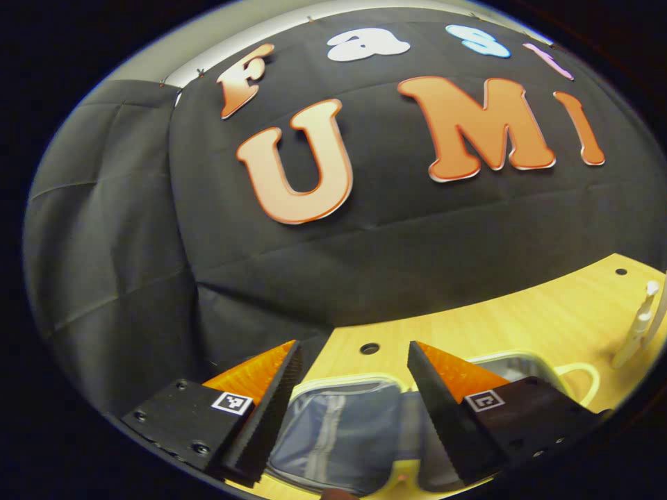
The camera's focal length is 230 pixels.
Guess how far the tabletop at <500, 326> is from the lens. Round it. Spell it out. Forty centimetres.
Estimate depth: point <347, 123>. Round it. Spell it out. Forty-eight centimetres.
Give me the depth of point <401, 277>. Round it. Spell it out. Fifty-seven centimetres.
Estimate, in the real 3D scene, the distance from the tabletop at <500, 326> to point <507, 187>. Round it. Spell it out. Forty-one centimetres.
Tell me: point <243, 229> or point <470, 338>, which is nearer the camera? Point <470, 338>.
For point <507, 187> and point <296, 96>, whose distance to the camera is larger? Point <296, 96>.
